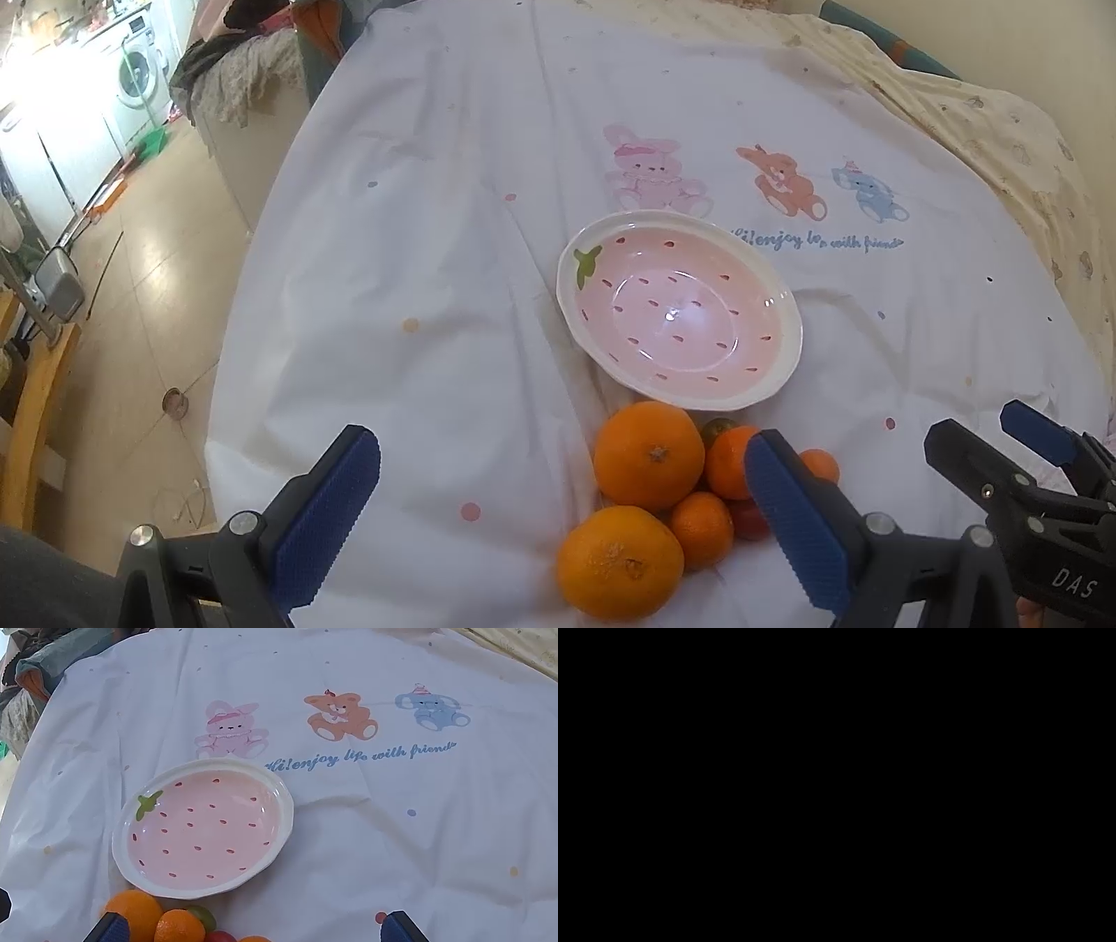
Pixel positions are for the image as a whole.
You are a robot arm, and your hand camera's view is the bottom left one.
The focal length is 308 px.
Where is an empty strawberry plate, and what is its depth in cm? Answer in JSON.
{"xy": [272, 839], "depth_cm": 30.6}
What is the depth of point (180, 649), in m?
0.65
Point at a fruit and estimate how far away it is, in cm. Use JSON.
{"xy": [180, 937], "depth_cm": 21.2}
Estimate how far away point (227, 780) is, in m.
0.38
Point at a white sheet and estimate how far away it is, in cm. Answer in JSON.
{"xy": [366, 869], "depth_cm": 27.0}
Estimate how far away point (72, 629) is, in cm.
64.1
